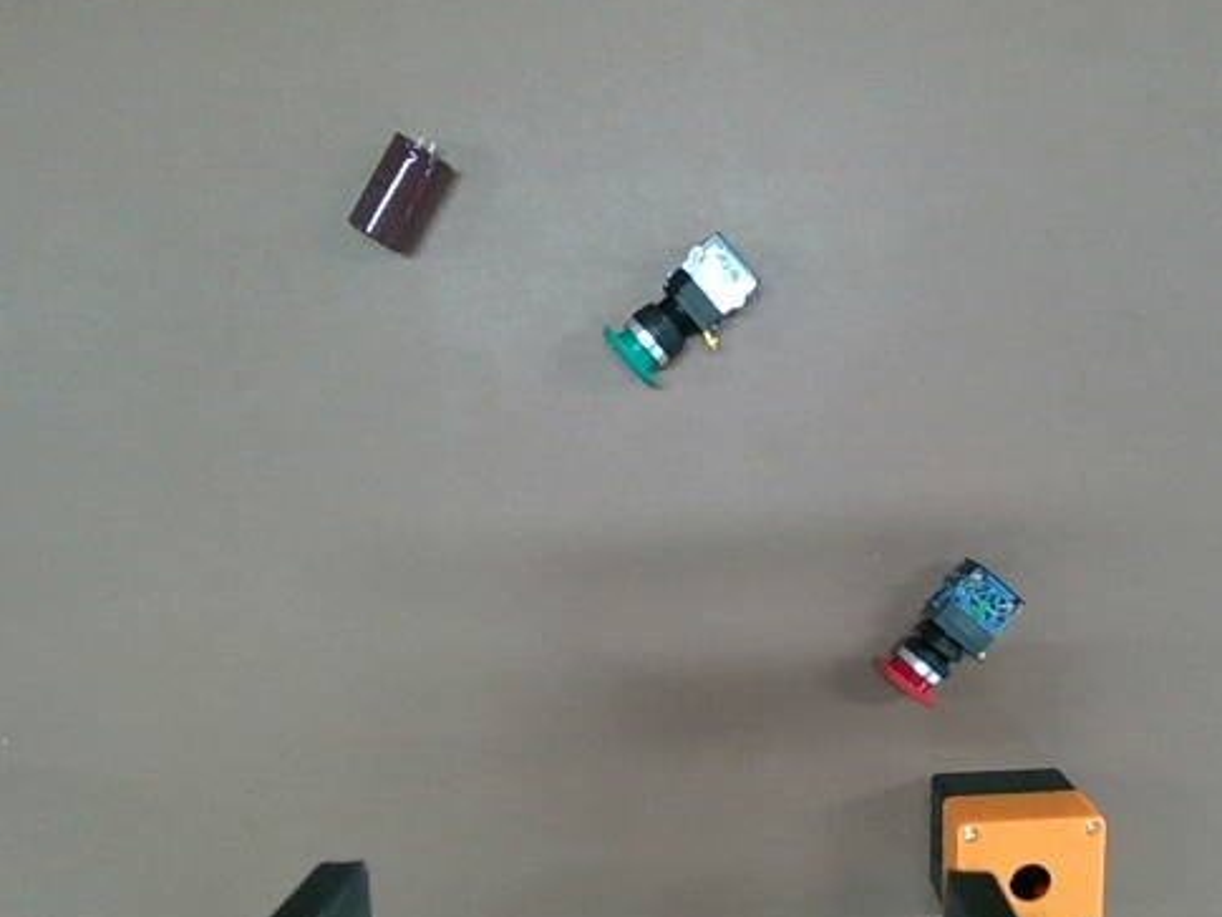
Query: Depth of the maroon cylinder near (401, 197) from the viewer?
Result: 47.6cm.
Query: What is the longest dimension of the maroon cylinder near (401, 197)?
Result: 5.5cm.
